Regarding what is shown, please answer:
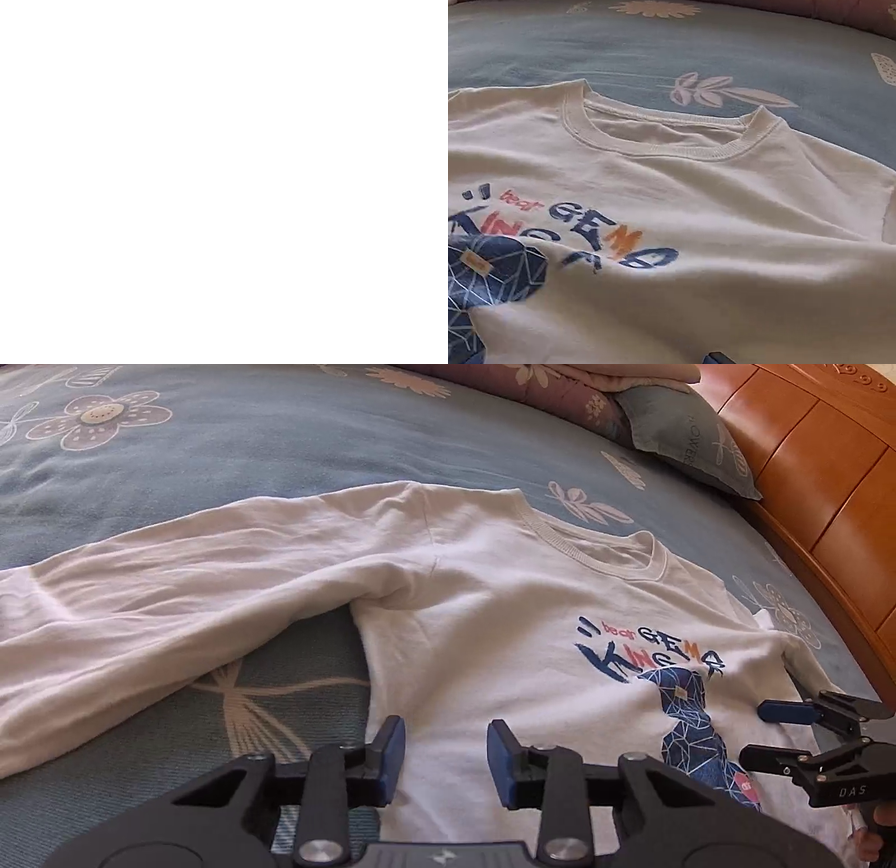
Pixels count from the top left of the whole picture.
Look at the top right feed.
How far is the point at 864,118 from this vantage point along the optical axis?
35.9 centimetres

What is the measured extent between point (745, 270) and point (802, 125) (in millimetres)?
193

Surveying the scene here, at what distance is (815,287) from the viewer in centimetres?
16.4

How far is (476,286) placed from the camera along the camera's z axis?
177 millimetres

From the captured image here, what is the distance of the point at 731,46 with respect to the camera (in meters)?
0.51

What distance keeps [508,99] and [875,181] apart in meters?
0.30

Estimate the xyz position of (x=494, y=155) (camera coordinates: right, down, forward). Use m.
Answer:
(-0.120, -0.021, 0.278)

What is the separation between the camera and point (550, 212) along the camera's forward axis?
22.9cm

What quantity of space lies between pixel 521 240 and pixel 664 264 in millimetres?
69

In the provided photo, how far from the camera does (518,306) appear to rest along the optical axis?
0.17 metres

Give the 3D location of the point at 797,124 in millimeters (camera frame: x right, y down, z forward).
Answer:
(100, -48, 332)

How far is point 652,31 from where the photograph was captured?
56.9cm

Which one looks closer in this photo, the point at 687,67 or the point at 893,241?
the point at 893,241

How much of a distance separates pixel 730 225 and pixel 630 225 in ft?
0.17

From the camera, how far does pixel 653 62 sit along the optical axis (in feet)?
1.49

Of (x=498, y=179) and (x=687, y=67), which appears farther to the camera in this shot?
(x=687, y=67)

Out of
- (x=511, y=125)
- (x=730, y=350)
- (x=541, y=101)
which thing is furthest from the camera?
(x=541, y=101)
